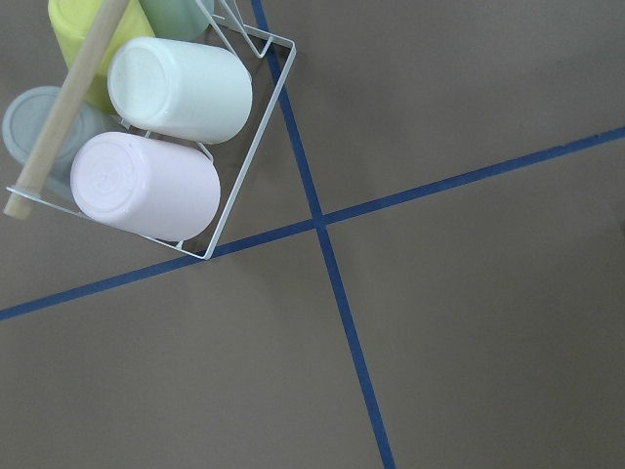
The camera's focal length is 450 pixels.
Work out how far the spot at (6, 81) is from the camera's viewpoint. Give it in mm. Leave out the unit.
482

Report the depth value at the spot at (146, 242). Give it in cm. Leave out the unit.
44.3

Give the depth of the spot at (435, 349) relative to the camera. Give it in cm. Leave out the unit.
40.4

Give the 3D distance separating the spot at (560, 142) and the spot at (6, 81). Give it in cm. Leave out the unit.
56.4

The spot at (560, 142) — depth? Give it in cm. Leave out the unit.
41.7

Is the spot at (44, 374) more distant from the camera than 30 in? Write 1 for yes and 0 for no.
0

